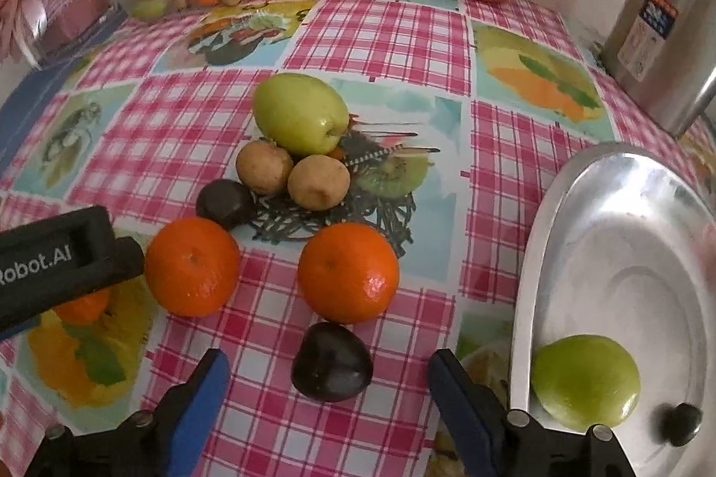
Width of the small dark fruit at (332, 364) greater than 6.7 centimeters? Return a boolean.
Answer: false
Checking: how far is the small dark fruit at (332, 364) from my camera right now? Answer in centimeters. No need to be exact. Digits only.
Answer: 10
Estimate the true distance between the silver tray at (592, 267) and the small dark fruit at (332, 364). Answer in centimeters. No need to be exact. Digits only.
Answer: 14
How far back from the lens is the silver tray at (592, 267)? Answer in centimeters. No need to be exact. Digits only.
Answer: 12
